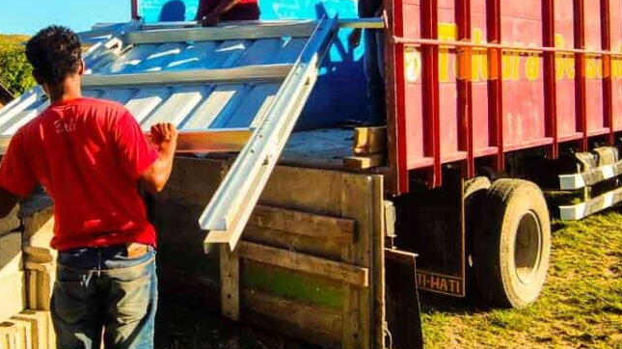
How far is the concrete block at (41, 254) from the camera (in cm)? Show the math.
Edges: (23, 254), (56, 256)
Actual span ≈ 16.8 cm
Span in pixels = sqrt((56 - 23)^2 + (256 - 254)^2) = 33 px
Focal length ≈ 680 px
Distance = focal length * actual span / span in pixels = 680 * 16.8 / 33 = 346.2 cm
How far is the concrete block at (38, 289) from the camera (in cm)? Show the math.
Edges: (40, 263), (40, 310)
Actual span ≈ 24.1 cm
Span in pixels = 310 - 263 = 47 px
Distance = focal length * actual span / span in pixels = 680 * 24.1 / 47 = 348.7 cm
